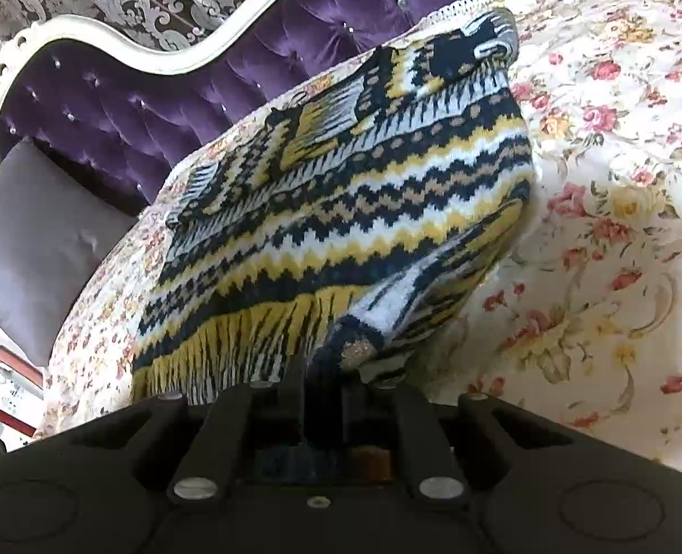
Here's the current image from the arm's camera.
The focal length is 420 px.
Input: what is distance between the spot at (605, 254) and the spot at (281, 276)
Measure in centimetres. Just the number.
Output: 19.0
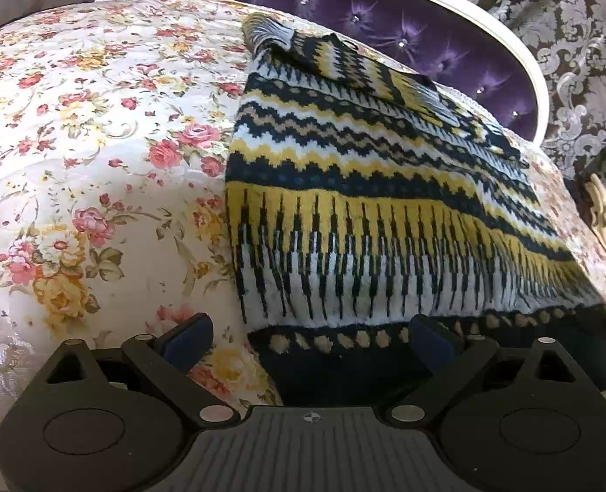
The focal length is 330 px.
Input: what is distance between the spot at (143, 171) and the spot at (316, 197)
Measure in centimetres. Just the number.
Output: 10.6
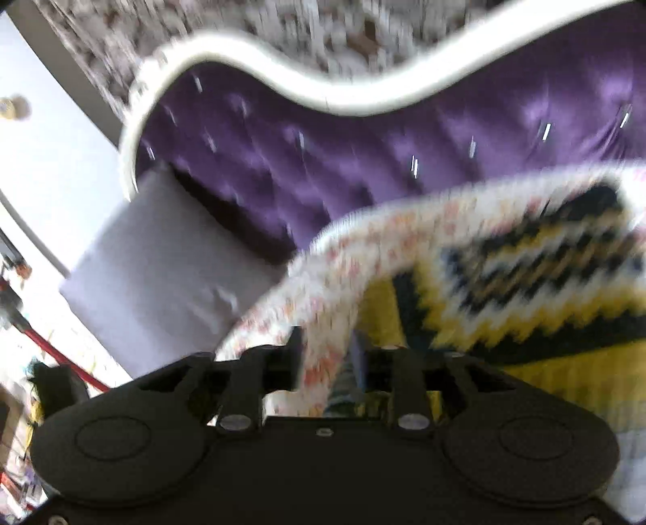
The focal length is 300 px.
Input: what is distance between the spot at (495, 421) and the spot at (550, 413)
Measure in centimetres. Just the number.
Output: 1.6
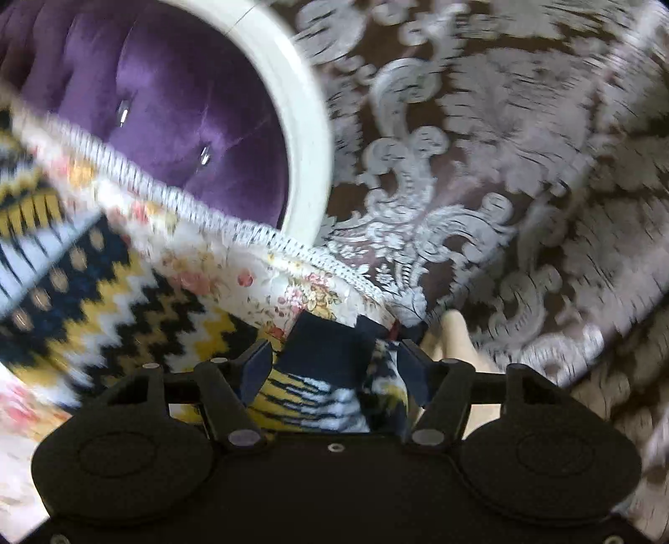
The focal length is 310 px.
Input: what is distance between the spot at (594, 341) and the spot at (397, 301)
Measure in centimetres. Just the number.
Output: 22.4
